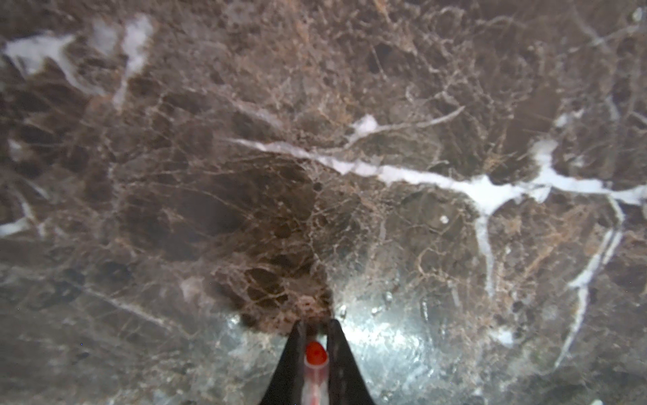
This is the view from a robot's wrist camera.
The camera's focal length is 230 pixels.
Looking through the camera, the spot at pixel (376,192) is about 88 mm away.
The segment joining the spot at pixel (371,220) and the spot at pixel (531,38) has a length of 83 mm.
The straight-line distance between the spot at pixel (376,192) and the spot at pixel (311,72) is 46 mm.
The scene depth at the spot at pixel (284,154) is 82 mm.
The segment joining the spot at pixel (48,340) and the spot at pixel (284,154) has a length of 114 mm.
The distance between the lens and the spot at pixel (531,38) is 81 mm.
Seen from the camera, the spot at pixel (371,220) lies at a depth of 90 mm.
